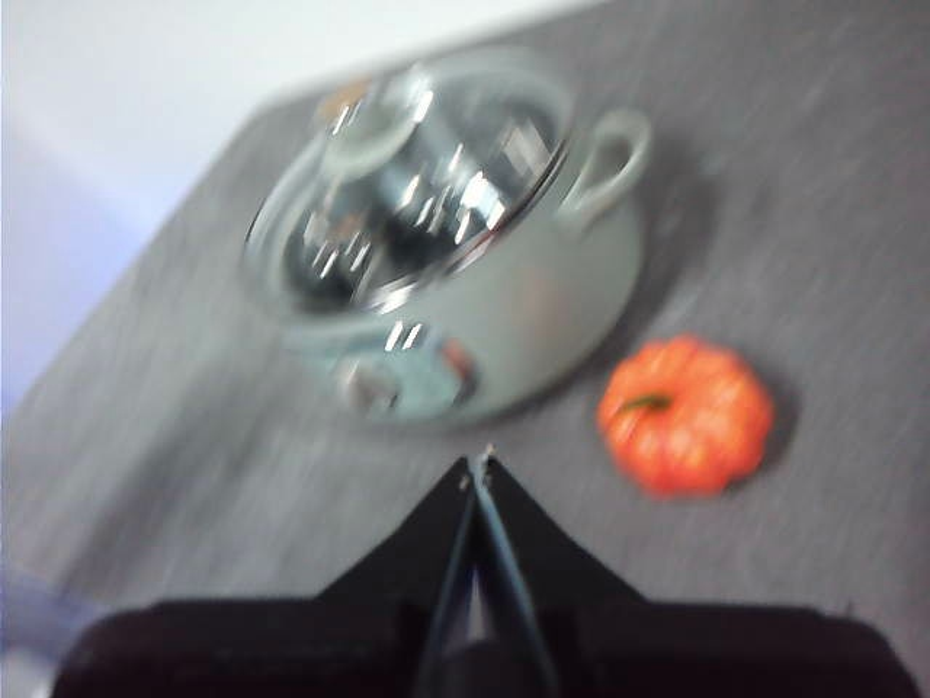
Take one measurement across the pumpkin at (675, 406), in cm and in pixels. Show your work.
Actual size ≈ 8.0 cm
Endpoints: (635, 353), (732, 482)
Size in pixels = √((732 - 635)² + (482 - 353)²) = 161 px
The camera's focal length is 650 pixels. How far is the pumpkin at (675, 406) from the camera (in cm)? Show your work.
Depth = focal length · actual size / size in pixels = 650 · 8.0 / 161 = 32.3 cm
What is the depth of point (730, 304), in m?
0.405
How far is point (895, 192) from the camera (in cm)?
39.7
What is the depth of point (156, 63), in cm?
101.0
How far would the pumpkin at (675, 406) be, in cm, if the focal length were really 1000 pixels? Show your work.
Depth = focal length · actual size / size in pixels = 1000 · 8.0 / 161 = 49.7 cm
